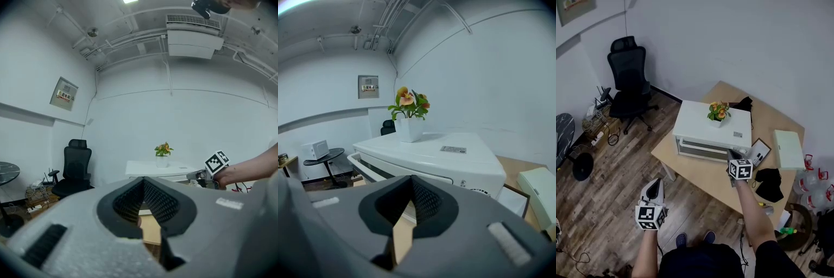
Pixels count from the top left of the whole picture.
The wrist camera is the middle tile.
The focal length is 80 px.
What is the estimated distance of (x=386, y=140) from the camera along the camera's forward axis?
0.945ft

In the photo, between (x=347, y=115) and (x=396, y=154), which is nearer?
(x=396, y=154)

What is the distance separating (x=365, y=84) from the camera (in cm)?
135.3

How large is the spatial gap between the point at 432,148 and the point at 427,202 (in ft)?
0.383

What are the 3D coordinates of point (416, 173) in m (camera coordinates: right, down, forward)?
(0.000, 0.058, 0.131)

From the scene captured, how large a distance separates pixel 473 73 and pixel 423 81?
0.752 m

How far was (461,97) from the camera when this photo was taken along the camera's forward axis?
0.749 metres

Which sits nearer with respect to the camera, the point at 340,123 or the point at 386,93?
the point at 340,123

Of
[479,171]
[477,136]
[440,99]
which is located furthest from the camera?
[440,99]

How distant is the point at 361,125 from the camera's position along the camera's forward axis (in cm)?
153.7

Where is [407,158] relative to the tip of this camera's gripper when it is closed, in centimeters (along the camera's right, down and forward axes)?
(-0.4, -1.4, 3.4)

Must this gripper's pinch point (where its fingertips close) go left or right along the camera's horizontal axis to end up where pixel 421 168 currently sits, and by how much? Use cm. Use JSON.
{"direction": "right", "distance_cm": 2.0}

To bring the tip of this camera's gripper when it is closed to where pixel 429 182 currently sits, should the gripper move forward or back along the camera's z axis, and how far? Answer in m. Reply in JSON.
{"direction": "back", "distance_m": 0.023}

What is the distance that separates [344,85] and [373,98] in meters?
0.680

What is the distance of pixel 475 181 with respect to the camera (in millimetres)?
88

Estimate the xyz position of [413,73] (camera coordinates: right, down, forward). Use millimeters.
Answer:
(-52, -1167, 1223)

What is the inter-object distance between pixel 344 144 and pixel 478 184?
2070 mm

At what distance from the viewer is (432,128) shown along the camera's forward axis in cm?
120.1

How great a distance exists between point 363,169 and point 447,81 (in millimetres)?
1105

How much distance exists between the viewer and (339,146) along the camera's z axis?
132.3 centimetres

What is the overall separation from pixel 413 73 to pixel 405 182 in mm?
1676

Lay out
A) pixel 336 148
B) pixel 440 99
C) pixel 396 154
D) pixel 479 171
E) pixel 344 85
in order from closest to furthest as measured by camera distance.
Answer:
pixel 479 171 < pixel 396 154 < pixel 440 99 < pixel 344 85 < pixel 336 148

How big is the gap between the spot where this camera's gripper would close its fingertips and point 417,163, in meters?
0.026

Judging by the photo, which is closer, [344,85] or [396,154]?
[396,154]

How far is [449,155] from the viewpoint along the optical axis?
0.135 meters

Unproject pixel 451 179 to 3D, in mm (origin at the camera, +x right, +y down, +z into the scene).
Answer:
(49, 55, 104)

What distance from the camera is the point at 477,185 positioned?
0.087 metres
